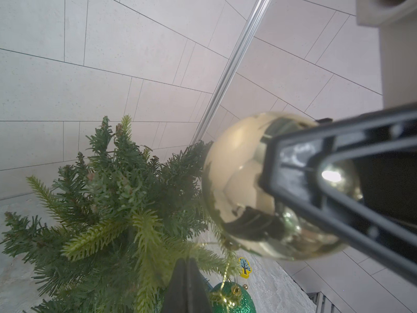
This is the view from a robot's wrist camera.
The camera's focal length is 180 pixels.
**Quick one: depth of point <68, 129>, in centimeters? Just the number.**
41.8

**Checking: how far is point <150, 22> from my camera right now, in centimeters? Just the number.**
41.6

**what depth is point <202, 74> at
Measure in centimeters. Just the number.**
63.5

